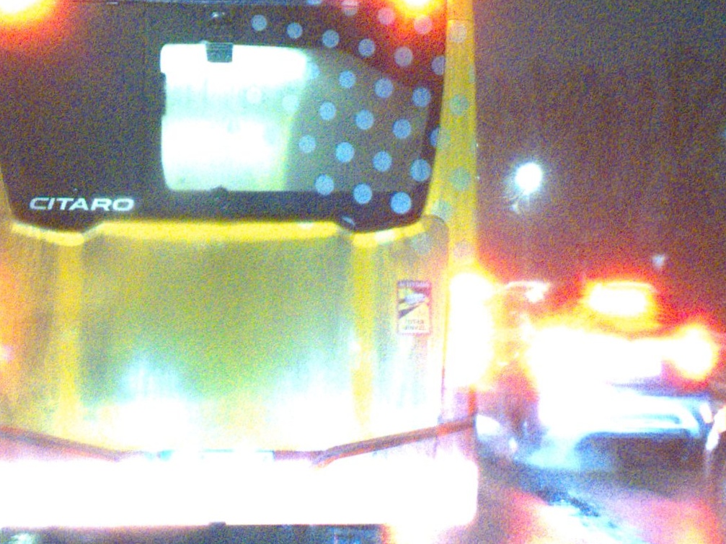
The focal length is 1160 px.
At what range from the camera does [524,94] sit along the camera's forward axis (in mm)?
5286

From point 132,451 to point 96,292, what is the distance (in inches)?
28.1

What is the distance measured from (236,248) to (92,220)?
2.21 ft

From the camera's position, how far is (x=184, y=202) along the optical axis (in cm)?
531

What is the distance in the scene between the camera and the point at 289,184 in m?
5.37

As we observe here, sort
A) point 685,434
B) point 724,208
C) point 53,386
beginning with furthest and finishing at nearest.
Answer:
1. point 724,208
2. point 685,434
3. point 53,386

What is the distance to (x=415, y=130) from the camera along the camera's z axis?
5502mm

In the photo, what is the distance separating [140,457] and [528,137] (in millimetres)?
2280

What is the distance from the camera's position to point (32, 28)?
526 cm

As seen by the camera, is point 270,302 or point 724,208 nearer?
point 270,302

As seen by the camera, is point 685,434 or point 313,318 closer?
point 313,318

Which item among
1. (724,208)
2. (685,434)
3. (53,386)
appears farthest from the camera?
(724,208)

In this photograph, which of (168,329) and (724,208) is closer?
(168,329)

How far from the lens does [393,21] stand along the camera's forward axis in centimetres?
550

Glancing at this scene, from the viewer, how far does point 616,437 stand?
10260 mm

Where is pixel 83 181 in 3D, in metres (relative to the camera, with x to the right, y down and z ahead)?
(-1.28, -0.40, 5.25)

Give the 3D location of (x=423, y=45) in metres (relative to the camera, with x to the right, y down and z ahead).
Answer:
(0.28, -1.01, 5.47)

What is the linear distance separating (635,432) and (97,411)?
6.24m

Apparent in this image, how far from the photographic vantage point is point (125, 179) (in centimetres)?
523

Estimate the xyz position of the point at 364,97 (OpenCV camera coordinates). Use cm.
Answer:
(1, -77, 542)

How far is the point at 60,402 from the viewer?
5.23m

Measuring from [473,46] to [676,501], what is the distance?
453cm

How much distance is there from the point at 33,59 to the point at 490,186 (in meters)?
2.20
